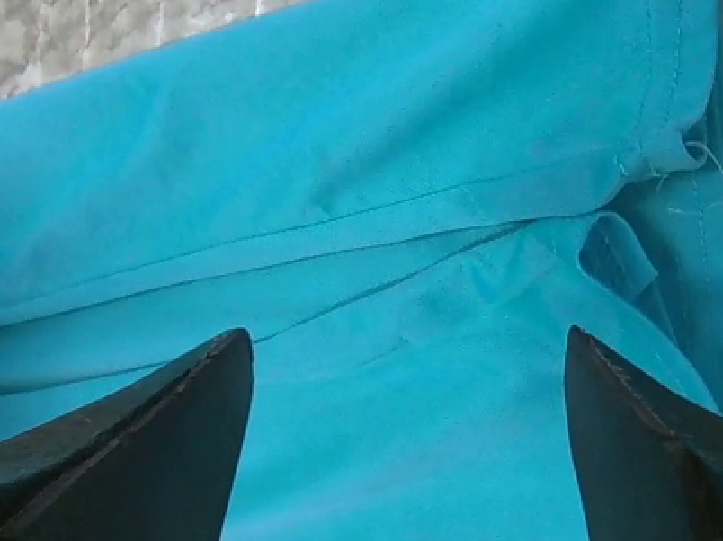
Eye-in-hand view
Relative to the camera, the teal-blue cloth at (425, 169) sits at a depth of 0.227 m.
